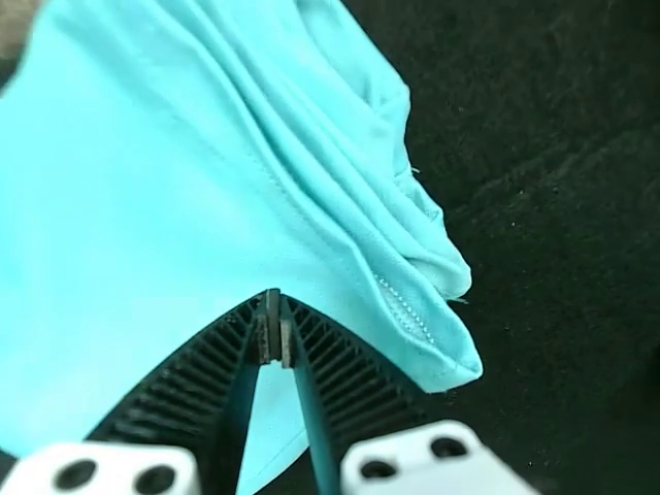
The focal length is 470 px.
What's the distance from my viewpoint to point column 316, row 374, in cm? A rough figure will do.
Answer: Approx. 10 cm
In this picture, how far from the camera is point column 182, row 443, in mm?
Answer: Approx. 80 mm
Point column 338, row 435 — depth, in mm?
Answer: Approx. 85 mm
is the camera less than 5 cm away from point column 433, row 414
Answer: No
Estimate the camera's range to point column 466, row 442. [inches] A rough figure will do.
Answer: Approx. 3 in
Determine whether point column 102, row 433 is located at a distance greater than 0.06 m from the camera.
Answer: Yes
